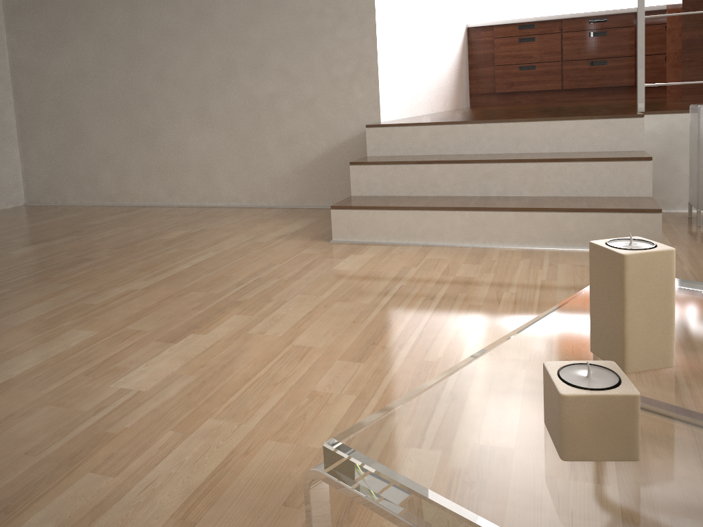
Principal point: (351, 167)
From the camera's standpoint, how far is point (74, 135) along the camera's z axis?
379 centimetres

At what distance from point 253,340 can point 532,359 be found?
35.4 inches

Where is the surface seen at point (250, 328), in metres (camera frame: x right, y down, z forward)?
(-0.26, 0.41, 1.55)

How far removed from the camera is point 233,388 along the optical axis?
1.22 meters

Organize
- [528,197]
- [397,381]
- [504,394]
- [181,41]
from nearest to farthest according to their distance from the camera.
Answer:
[504,394] < [397,381] < [528,197] < [181,41]

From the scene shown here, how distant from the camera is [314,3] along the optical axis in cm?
315

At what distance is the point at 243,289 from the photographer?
74.1 inches

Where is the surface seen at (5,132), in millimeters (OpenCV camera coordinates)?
(-2229, -223, 3876)

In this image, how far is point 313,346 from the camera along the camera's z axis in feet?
4.62

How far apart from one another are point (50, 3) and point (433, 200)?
2.81 metres

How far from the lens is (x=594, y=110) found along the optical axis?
321 cm

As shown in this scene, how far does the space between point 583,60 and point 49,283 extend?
487 centimetres

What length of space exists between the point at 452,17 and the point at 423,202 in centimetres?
308

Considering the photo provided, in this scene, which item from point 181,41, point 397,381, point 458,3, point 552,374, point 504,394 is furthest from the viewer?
point 458,3

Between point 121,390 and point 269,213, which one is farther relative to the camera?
point 269,213

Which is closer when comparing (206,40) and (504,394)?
(504,394)

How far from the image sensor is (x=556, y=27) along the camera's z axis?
18.1ft

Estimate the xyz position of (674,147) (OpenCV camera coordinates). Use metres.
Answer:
(1.43, -0.09, 2.66)

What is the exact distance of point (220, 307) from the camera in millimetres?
1725

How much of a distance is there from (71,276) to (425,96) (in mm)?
2590

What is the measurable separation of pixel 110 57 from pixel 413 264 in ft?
8.20

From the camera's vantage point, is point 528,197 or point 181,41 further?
point 181,41

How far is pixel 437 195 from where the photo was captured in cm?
254
